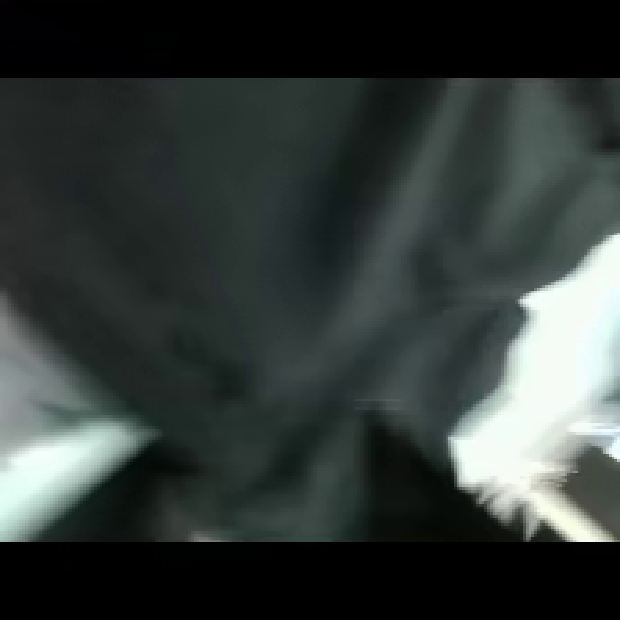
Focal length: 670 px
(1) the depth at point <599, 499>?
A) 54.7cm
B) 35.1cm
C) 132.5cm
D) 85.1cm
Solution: A
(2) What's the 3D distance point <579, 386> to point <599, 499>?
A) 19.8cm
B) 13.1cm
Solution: B
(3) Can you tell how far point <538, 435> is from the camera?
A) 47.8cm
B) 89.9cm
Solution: A
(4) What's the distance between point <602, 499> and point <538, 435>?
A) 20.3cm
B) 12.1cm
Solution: B
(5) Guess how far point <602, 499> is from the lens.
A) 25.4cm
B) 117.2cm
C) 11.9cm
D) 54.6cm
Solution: D
